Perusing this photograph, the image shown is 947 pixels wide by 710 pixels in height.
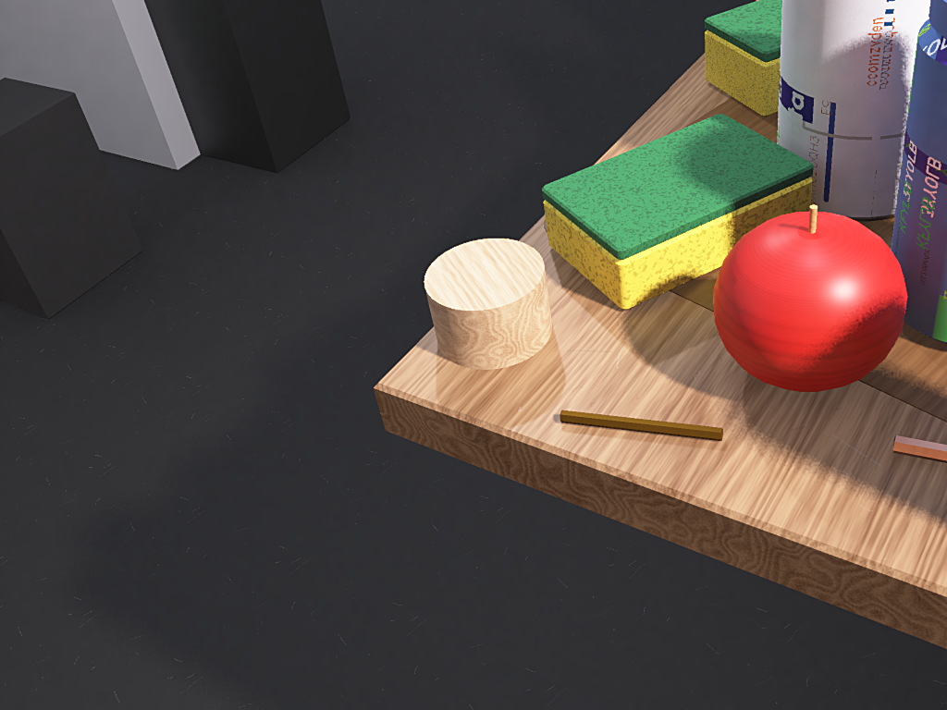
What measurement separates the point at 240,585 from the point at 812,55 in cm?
95.6

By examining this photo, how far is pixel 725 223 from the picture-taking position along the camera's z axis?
441 millimetres

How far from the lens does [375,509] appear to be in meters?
1.254

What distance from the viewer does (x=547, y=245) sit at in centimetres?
49.2

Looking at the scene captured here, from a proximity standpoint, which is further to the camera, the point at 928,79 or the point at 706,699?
the point at 706,699

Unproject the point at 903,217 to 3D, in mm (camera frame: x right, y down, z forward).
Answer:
(159, -51, 382)

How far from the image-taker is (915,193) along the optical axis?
0.370m

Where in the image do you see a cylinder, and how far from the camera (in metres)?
[489,303], 0.411 metres

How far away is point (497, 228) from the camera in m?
1.685

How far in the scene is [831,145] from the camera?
44.4 cm

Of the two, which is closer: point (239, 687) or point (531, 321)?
point (531, 321)

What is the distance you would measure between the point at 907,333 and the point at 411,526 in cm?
88.1

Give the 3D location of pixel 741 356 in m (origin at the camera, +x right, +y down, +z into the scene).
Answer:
(0.097, 0.001, 0.375)

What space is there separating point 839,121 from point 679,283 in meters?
0.095

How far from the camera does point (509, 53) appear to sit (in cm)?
219.4

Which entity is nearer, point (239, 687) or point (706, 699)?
point (706, 699)

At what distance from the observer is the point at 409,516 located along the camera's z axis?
4.060 feet

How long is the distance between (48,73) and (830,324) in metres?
2.047
